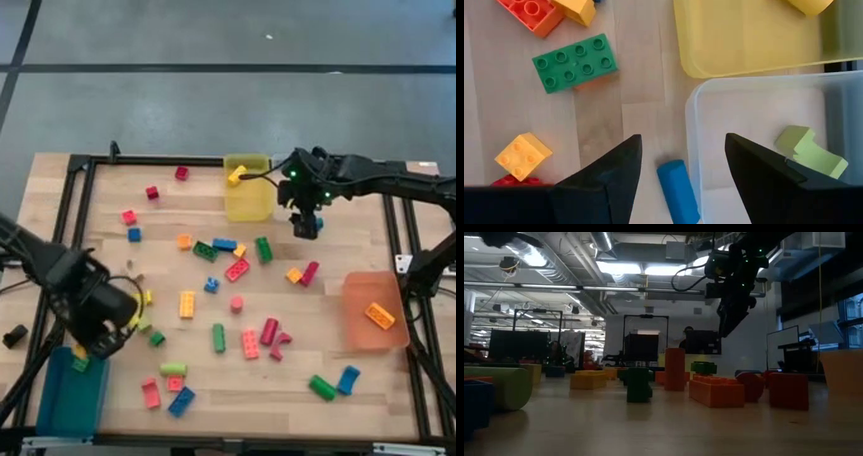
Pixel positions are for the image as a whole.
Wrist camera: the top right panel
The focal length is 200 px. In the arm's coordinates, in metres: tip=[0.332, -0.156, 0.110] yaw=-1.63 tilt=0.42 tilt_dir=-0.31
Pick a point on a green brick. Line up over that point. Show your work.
Green brick: at (575, 62)
Going straight down, the gripper lands at: (661, 134)
Offset right in the picture: about -0.077 m
Offset up in the picture: about 0.064 m
Picture right, in the arm's axes = (cos(yaw), sin(yaw)) = (cos(-1.63), sin(-1.63)) = (-0.059, -0.998)
Picture up, in the arm's axes = (-sin(yaw), cos(yaw)) = (0.998, -0.059)
Move = offset right * picture right + offset up * picture up = -0.077 * (-0.059, -0.998) + 0.064 * (0.998, -0.059) = (0.068, 0.073) m
Goal = tip + move = (0.332, -0.156) + (0.068, 0.073) = (0.400, -0.083) m
Length of the move = sqrt(0.068^2 + 0.073^2) = 0.100 m
Lined up already (within 0.02 m)? 0.100 >= 0.02, so no
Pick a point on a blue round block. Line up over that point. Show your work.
Blue round block: at (676, 190)
Going straight down, the gripper lands at: (661, 134)
Offset right in the picture: about 0.012 m
Offset up in the picture: about -0.053 m
Picture right, in the arm's axes = (cos(yaw), sin(yaw)) = (cos(-1.63), sin(-1.63)) = (-0.059, -0.998)
Picture up, in the arm's axes = (-sin(yaw), cos(yaw)) = (0.998, -0.059)
Move = offset right * picture right + offset up * picture up = 0.012 * (-0.059, -0.998) + (-0.053) * (0.998, -0.059) = (-0.054, -0.009) m
Goal = tip + move = (0.332, -0.156) + (-0.054, -0.009) = (0.278, -0.165) m
Length of the move = sqrt((-0.054)^2 + (-0.009)^2) = 0.055 m
Lined up already (within 0.02 m)? 0.055 >= 0.02, so no
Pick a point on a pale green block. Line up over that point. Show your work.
Pale green block: at (810, 149)
Going straight down, the gripper lands at: (661, 134)
Offset right in the picture: about 0.160 m
Offset up in the picture: about -0.016 m
Picture right, in the arm's axes = (cos(yaw), sin(yaw)) = (cos(-1.63), sin(-1.63)) = (-0.059, -0.998)
Picture up, in the arm's axes = (-sin(yaw), cos(yaw)) = (0.998, -0.059)
Move = offset right * picture right + offset up * picture up = 0.160 * (-0.059, -0.998) + (-0.016) * (0.998, -0.059) = (-0.025, -0.159) m
Goal = tip + move = (0.332, -0.156) + (-0.025, -0.159) = (0.307, -0.315) m
Length of the move = sqrt((-0.025)^2 + (-0.159)^2) = 0.161 m
Lined up already (within 0.02 m)? 0.161 >= 0.02, so no
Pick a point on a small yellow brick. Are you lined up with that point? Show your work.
Small yellow brick: at (523, 154)
Going straight down, the gripper lands at: (661, 134)
Offset right in the picture: about -0.132 m
Offset up in the picture: about -0.017 m
Picture right, in the arm's axes = (cos(yaw), sin(yaw)) = (cos(-1.63), sin(-1.63)) = (-0.059, -0.998)
Picture up, in the arm's axes = (-sin(yaw), cos(yaw)) = (0.998, -0.059)
Move = offset right * picture right + offset up * picture up = -0.132 * (-0.059, -0.998) + (-0.017) * (0.998, -0.059) = (-0.009, 0.133) m
Goal = tip + move = (0.332, -0.156) + (-0.009, 0.133) = (0.323, -0.023) m
Length of the move = sqrt((-0.009)^2 + 0.133^2) = 0.133 m
Lined up (within 0.02 m)? 0.133 >= 0.02, so no
